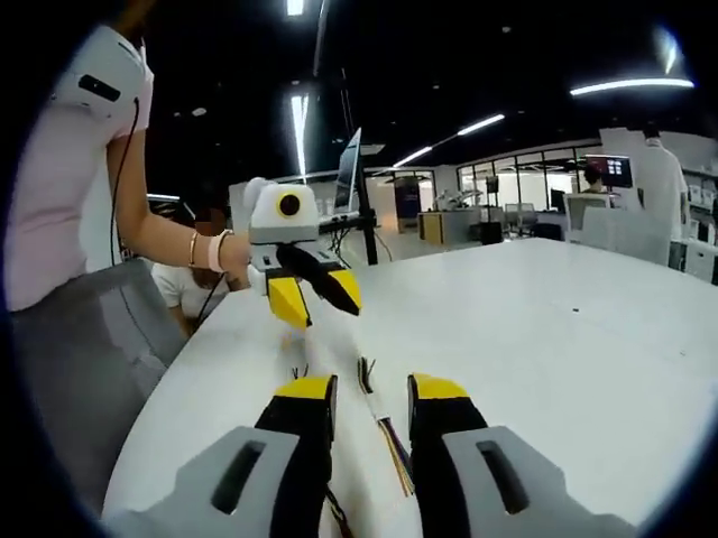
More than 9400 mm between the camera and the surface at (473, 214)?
no
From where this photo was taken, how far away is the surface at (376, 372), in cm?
about 22 cm
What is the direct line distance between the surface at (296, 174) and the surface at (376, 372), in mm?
about 6202 mm
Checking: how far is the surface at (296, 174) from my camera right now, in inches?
about 218 in
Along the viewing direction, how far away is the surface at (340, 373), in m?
about 0.23 m
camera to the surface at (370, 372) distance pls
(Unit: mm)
about 225 mm
